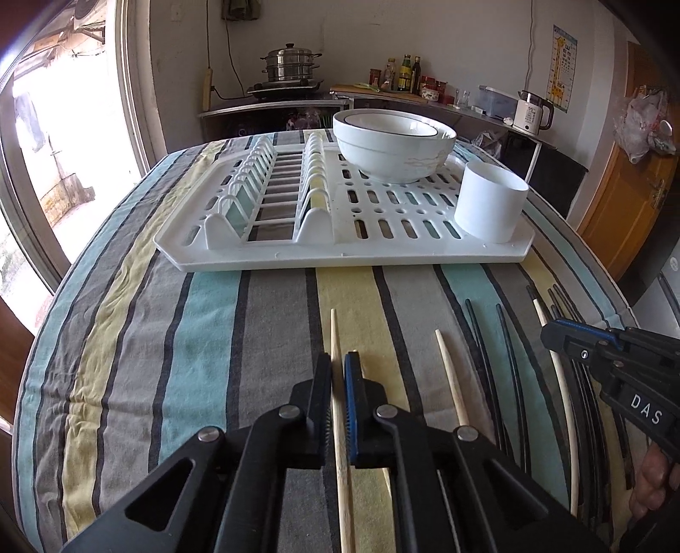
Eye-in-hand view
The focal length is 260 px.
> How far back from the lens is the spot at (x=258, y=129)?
111.4cm.
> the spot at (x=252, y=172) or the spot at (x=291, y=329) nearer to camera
The spot at (x=291, y=329).
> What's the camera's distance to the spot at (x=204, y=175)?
29.7cm.
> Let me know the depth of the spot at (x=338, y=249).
20.0cm.
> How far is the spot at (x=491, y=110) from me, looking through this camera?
98.0cm.
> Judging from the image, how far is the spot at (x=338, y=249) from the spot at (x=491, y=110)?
150.1cm.
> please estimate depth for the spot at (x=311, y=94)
95.1cm.
